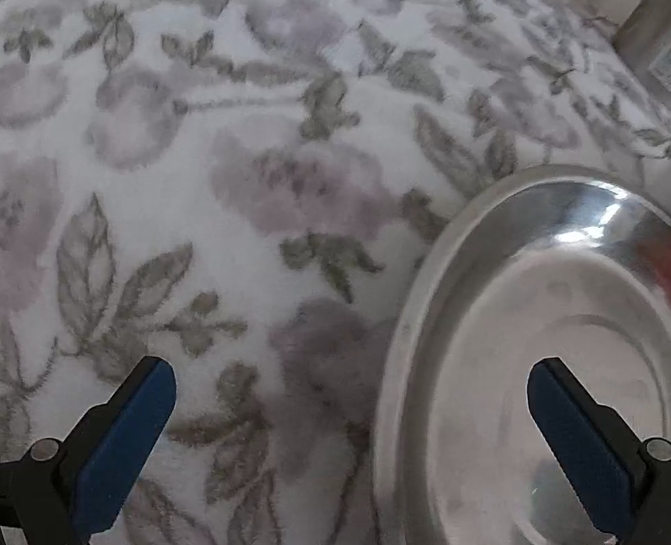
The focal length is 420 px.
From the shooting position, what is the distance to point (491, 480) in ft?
0.445

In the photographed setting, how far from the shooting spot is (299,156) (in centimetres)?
17.1

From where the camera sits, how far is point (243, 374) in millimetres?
133

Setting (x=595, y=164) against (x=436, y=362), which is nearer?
(x=436, y=362)

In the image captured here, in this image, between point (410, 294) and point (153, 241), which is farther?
point (153, 241)

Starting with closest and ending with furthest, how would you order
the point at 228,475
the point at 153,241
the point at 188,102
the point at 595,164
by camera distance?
the point at 228,475 → the point at 153,241 → the point at 188,102 → the point at 595,164

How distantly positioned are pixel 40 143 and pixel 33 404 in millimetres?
111

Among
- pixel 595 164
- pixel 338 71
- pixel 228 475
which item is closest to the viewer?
pixel 228 475

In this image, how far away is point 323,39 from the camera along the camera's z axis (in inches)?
8.11

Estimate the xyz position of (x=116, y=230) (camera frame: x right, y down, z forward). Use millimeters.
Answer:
(-82, -14, 141)

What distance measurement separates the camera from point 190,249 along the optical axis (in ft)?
0.477

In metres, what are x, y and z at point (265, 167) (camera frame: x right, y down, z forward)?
(-0.029, -0.042, 0.166)

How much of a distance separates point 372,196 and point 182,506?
0.452 ft

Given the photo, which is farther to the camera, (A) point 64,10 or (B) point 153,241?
(A) point 64,10

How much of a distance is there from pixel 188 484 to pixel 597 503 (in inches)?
4.48

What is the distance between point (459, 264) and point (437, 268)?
0.017m

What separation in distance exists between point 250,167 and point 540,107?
0.617 feet

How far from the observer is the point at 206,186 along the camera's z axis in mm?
156

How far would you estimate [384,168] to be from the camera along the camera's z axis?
0.179 metres

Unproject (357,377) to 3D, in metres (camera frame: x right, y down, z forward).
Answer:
(0.007, 0.036, 0.141)

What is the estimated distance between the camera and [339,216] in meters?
0.164

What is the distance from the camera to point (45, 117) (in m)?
0.151

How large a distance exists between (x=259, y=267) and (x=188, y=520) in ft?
0.301
